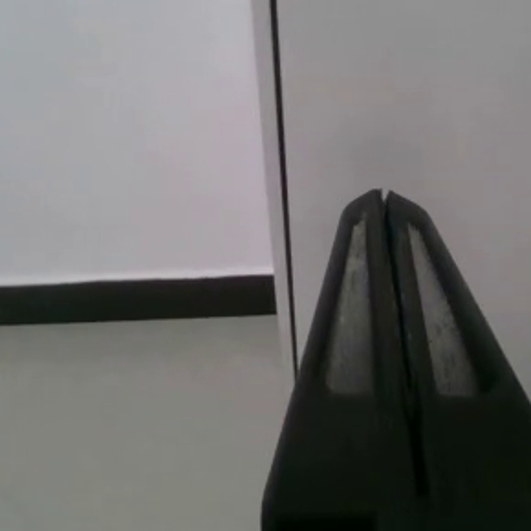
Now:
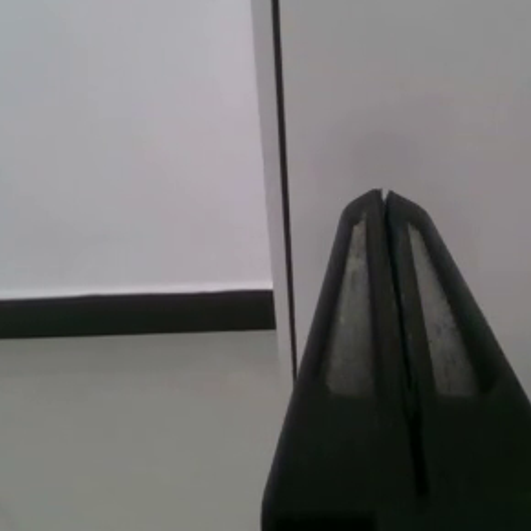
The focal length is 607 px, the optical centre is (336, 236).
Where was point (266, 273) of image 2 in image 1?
[267, 259]
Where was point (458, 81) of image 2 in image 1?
[443, 58]
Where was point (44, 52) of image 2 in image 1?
[51, 43]
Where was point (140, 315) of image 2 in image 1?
[144, 301]
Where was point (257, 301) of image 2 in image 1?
[258, 285]
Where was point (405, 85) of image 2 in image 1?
[394, 62]
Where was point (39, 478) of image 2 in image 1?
[48, 457]
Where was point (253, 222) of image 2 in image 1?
[253, 208]
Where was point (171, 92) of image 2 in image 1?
[173, 81]
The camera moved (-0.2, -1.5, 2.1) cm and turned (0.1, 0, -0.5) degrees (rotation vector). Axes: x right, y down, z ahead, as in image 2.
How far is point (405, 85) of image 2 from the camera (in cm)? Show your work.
Same point in image 1: (394, 62)
Lens distortion: small
With the camera's turn undone = (394, 62) rotated by (-0.1, 0, 0.5) degrees = (395, 64)
Shift in y = 64 - 85 = -21 px
Pixels from centre = 64 - 236 = -172 px
Depth = (focal length · move down - pixels from centre · move ahead) / shift = (607 · (-1.5) - (-172) · 2.1) / (-21) = (-910.5 - (-361.2)) / (-21) = -549.3 / (-21) = 26.2 cm
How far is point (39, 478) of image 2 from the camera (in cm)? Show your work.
Same point in image 1: (48, 457)
Lens distortion: small
With the camera's turn undone = (48, 457) rotated by (-0.1, 0, 0.5) degrees = (46, 456)
Shift in y = 456 - 478 = -22 px
Pixels from centre = 456 - 236 = 220 px
Depth = (focal length · move down - pixels from centre · move ahead) / shift = (607 · (-1.5) - 220 · 2.1) / (-22) = (-910.5 - 462) / (-22) = -1372.5 / (-22) = 62.4 cm
